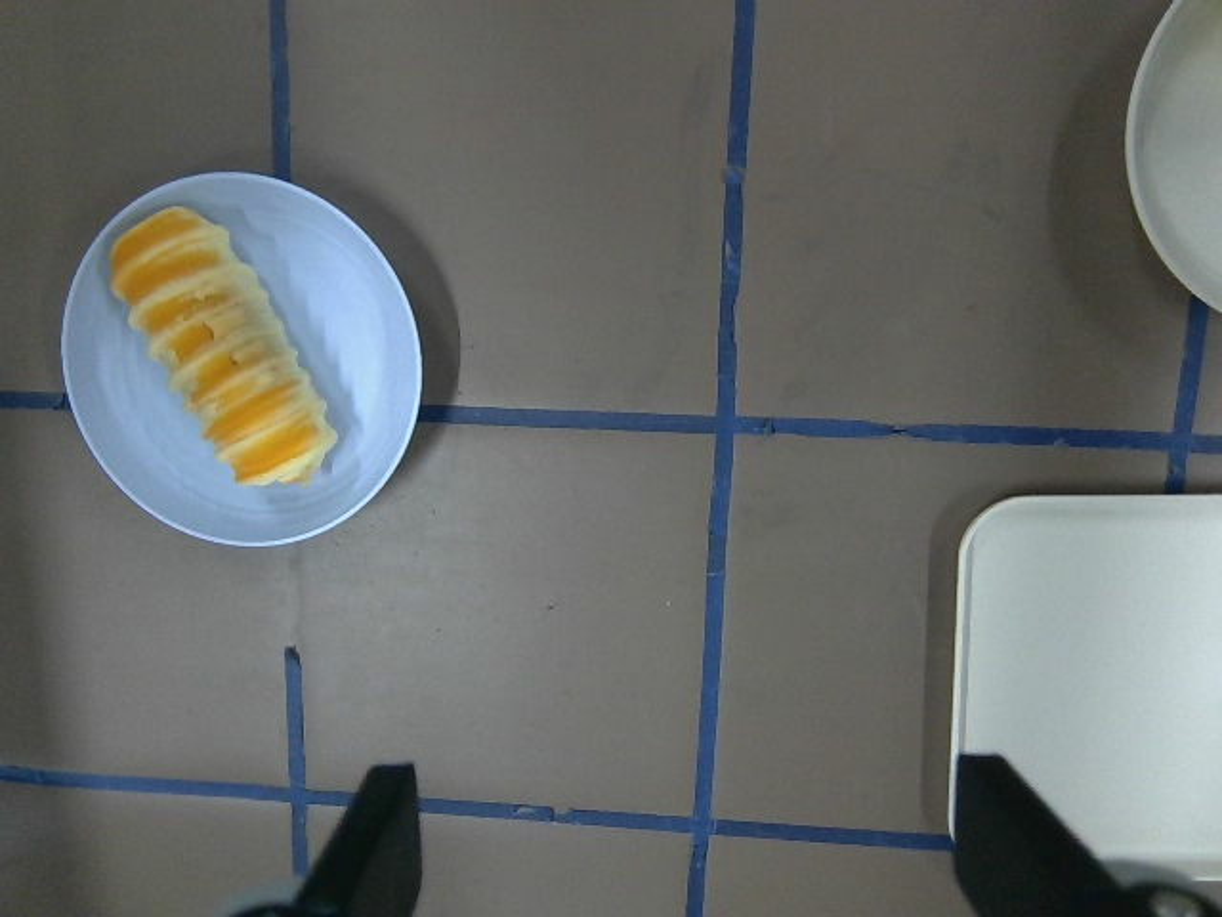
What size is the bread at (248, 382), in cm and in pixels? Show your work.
Physical span ≈ 15.5 cm
Edges: (143, 222), (311, 478)
Span in pixels = √((311 - 143)² + (478 - 222)²) = 306 px
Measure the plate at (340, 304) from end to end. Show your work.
Physical span ≈ 19.9 cm
Edges: (241, 174), (241, 545)
Span in pixels = 545 - 174 = 371 px
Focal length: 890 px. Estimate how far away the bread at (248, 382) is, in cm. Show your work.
Distance = focal length · physical span / span in pixels = 890 · 15.5 / 306 = 45.1 cm
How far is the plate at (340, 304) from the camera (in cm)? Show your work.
Distance = focal length · physical span / span in pixels = 890 · 19.9 / 371 = 47.7 cm
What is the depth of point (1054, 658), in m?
0.49
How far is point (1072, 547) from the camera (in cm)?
47.6
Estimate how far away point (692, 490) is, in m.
0.49
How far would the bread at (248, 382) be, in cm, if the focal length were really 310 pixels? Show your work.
Distance = focal length · physical span / span in pixels = 310 · 15.5 / 306 = 15.7 cm
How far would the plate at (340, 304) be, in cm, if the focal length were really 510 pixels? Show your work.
Distance = focal length · physical span / span in pixels = 510 · 19.9 / 371 = 27.4 cm
